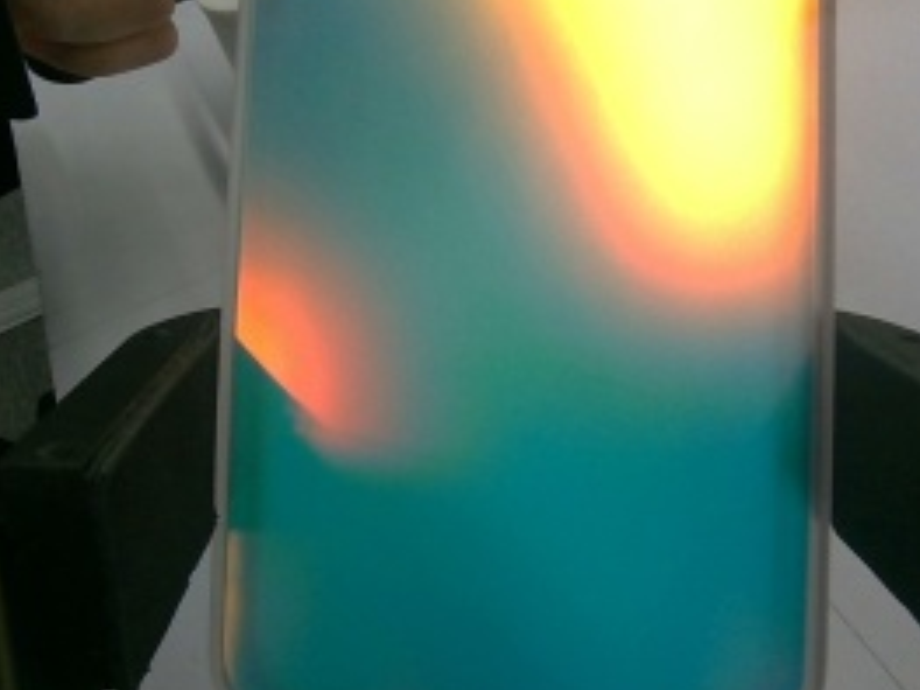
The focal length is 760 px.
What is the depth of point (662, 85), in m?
0.083
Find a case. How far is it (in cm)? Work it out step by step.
Pixel: (529, 334)
Opposite edges: (229, 318), (830, 318)
Apparent size = 830 − 229 = 601 px
Physical size ≈ 6.6 cm
Depth = focal length × physical size ÷ apparent size = 760 × 6.6 ÷ 601 = 8.3 cm
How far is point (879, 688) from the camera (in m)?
0.199
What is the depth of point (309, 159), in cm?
8.2
